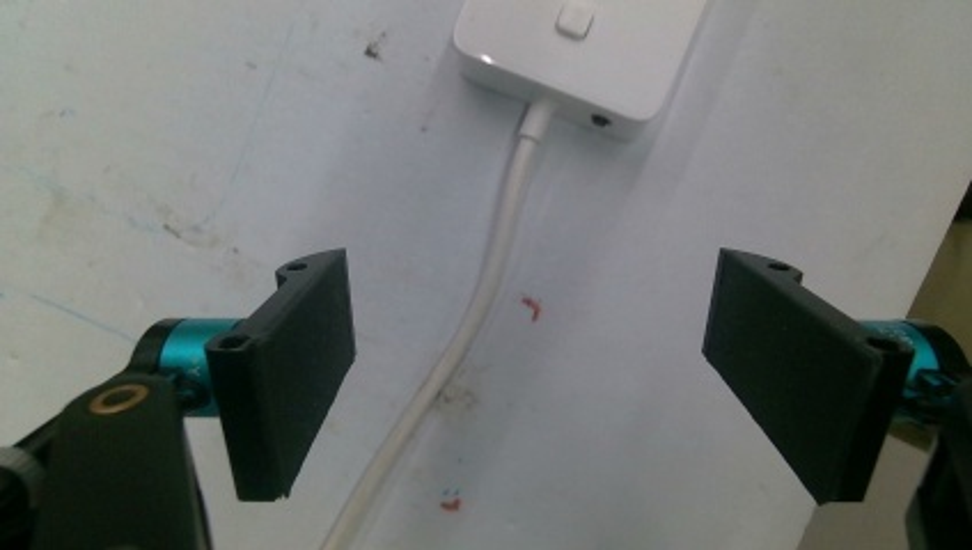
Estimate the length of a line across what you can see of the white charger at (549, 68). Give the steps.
Real span ≈ 8.3 cm
Endpoints: (464, 68), (677, 68)
Span in the image = 677 - 464 = 213 px
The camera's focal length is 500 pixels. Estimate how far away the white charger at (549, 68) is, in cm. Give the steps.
Depth = focal length × real span / span in the image = 500 × 8.3 / 213 = 19.5 cm
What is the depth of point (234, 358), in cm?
7.0
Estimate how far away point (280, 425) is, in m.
0.08
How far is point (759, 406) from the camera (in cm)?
9.4
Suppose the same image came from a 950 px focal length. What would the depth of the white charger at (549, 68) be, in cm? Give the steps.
Depth = focal length × real span / span in the image = 950 × 8.3 / 213 = 37.0 cm
